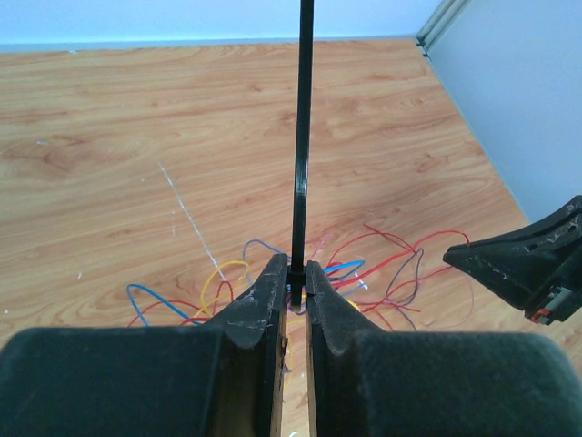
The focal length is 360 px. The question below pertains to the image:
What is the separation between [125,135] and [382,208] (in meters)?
0.36

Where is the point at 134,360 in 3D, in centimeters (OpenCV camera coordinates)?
(-1.5, 1.3, 3.2)

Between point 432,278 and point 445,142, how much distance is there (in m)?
0.27

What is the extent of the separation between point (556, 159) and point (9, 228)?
0.81 m

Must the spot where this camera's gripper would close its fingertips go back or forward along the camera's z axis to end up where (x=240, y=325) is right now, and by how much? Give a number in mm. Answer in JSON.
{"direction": "back", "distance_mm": 70}

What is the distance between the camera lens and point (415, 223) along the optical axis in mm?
536

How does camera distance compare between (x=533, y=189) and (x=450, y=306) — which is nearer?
(x=450, y=306)

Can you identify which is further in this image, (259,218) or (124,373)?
(259,218)

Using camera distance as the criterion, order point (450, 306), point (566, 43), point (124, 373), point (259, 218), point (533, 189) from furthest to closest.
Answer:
point (533, 189) → point (566, 43) → point (450, 306) → point (259, 218) → point (124, 373)

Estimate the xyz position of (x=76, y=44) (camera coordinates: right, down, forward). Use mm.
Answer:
(-292, -236, 466)

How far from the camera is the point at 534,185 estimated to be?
0.67 meters

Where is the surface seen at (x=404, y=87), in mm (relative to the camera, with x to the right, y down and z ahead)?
(201, -250, 659)

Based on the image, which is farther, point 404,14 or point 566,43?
point 404,14

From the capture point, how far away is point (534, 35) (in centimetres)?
61.2

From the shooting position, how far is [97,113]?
43.1 cm

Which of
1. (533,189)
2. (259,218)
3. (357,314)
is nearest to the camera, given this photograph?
(357,314)

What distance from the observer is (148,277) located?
0.38 metres

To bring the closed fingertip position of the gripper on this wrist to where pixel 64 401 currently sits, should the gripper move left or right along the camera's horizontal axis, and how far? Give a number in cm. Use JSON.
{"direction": "left", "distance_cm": 1.9}

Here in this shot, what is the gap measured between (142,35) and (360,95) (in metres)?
0.35

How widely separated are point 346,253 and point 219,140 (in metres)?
0.23

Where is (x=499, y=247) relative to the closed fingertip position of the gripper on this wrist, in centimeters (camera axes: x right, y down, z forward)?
(18.2, 0.4, 16.5)

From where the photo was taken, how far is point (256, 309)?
0.09 m

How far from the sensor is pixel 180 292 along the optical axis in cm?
38.2

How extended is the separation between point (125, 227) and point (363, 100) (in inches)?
16.91

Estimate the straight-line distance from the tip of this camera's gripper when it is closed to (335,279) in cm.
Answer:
31.2

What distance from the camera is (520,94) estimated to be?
0.65 metres

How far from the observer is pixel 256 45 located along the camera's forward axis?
0.57 meters
